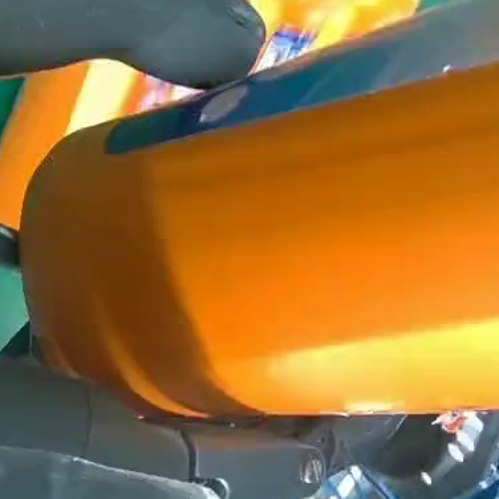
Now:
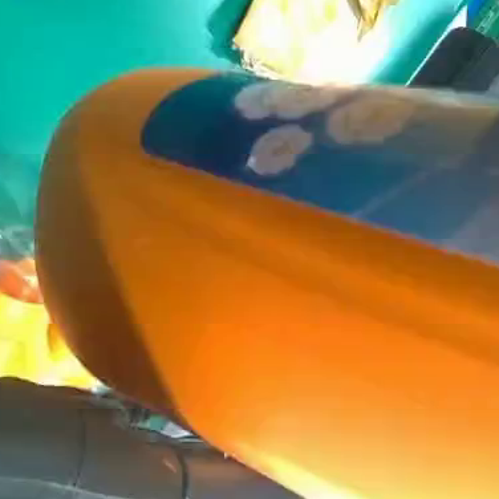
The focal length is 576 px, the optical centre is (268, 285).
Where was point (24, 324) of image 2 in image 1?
out of view
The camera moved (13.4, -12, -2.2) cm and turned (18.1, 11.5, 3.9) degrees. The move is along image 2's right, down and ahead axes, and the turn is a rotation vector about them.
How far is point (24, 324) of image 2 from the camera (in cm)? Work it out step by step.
Match in image 1: out of view, so can't triangulate
Estimated depth ≈ 33.9 cm
